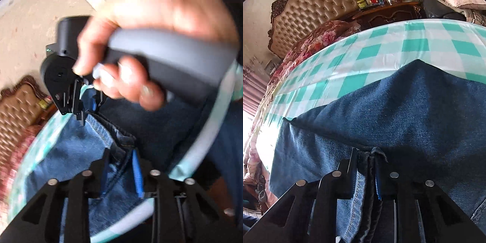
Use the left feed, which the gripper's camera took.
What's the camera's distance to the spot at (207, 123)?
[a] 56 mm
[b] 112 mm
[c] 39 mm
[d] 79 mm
b
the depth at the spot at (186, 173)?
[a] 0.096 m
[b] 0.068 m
a
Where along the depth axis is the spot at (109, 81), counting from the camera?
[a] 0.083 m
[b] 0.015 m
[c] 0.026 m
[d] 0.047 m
a
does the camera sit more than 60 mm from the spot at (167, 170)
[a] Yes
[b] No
a
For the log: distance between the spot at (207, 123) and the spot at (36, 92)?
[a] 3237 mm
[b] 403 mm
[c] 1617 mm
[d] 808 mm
c
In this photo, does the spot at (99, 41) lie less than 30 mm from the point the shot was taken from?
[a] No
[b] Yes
a
